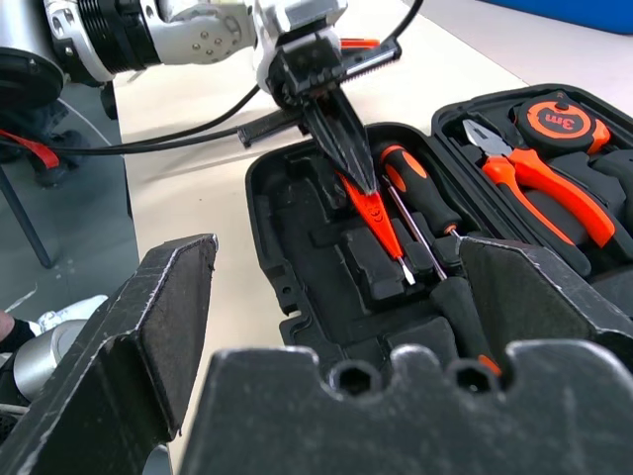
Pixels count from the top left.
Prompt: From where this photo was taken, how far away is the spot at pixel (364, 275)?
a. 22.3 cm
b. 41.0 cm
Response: a

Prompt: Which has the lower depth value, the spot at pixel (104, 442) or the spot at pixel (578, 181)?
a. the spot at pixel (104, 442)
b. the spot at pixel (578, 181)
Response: a

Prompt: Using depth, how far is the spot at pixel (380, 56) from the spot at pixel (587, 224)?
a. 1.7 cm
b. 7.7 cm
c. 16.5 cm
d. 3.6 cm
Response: c

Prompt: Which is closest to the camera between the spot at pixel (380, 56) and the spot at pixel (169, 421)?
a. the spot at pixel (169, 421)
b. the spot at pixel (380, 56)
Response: a

